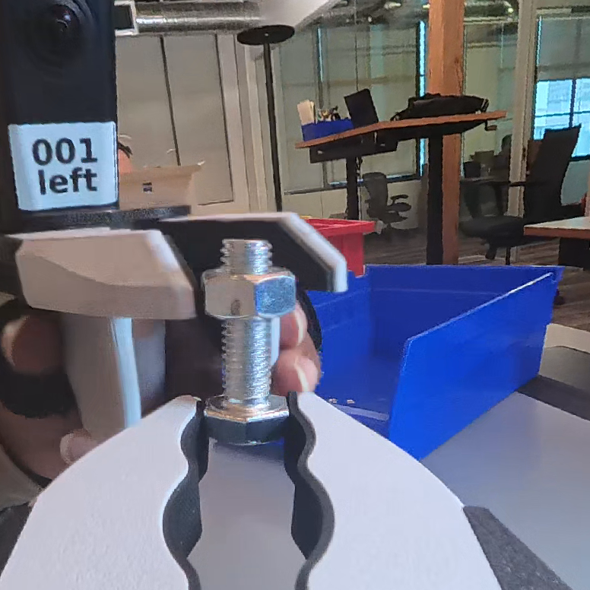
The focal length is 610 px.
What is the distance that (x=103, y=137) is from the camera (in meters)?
0.245

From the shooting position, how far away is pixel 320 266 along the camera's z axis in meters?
0.136

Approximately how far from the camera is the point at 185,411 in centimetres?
11.6

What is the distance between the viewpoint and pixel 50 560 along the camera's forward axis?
0.076 meters

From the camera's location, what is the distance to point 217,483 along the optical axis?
16.80 inches

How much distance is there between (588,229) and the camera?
2101 millimetres
